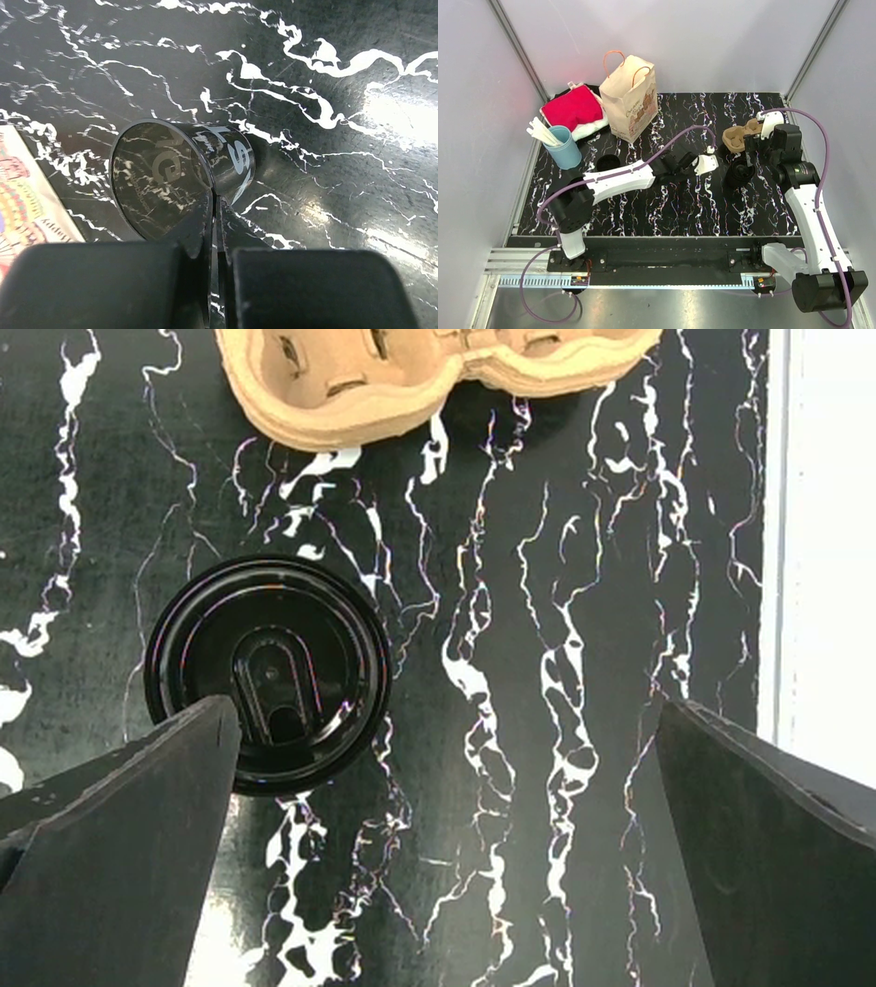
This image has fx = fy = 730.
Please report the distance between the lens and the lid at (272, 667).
I'd say 28.3 cm.
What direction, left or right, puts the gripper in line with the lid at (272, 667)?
Left, that's it.
